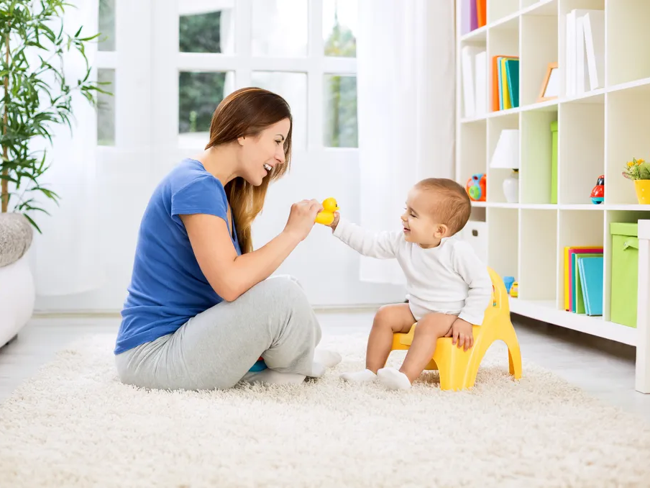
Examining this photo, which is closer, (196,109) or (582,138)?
(582,138)

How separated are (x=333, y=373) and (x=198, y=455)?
759mm

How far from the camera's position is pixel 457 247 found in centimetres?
182

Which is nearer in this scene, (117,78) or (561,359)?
(561,359)

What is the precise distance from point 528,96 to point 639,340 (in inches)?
48.4

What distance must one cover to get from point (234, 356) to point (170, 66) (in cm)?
205

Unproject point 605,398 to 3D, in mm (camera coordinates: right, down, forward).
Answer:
(708, 389, 1788)

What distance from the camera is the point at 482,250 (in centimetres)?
308

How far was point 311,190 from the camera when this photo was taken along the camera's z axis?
11.2ft

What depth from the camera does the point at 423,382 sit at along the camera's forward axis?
6.04ft

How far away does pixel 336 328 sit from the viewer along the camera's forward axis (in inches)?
113

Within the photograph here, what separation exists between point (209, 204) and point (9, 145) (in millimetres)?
1389

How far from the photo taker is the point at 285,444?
51.3 inches

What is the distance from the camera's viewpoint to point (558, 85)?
2612 mm

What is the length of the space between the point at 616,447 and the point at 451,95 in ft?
7.62

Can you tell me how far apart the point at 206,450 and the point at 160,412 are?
0.91 feet

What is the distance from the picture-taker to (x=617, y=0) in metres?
2.24

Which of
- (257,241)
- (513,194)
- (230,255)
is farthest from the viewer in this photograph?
(257,241)

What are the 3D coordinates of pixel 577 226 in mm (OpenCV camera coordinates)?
(905, -63, 2544)

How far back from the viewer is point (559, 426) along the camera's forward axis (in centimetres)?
145

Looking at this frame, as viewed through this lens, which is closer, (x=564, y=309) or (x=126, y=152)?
(x=564, y=309)

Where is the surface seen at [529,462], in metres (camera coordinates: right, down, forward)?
(0.36, 0.38, 1.23)

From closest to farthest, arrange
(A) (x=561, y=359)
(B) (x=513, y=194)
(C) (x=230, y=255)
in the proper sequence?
(C) (x=230, y=255) → (A) (x=561, y=359) → (B) (x=513, y=194)
